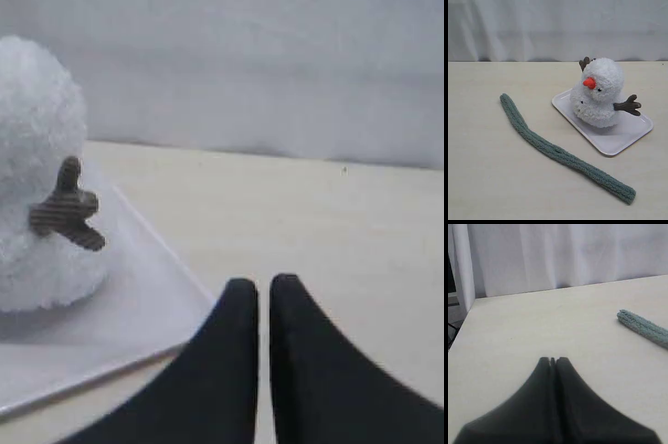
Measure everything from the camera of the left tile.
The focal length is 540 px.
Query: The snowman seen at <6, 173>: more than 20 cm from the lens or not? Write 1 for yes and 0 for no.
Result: 1
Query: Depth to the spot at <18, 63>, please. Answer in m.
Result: I'd estimate 0.339 m.
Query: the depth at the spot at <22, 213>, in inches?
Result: 14.2 in.
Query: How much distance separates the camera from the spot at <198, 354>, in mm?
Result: About 84 mm from the camera.
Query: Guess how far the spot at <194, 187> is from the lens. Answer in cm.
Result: Around 62.3 cm.
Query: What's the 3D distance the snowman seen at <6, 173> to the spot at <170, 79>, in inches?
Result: I get 15.1 in.
